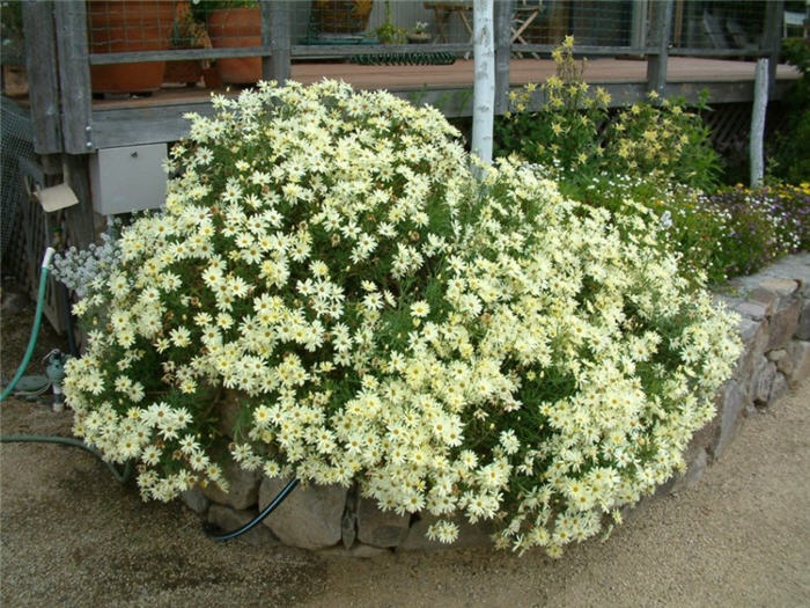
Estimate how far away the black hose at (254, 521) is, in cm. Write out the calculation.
Edge pixels: (203, 529), (299, 482)
True size ≈ 40.8 cm
Size in the image = √((299 − 203)² + (529 − 482)²) = 107 px
Focal length ≈ 930 px
Distance = focal length × true size ÷ size in the image = 930 × 40.8 ÷ 107 = 354.6 cm
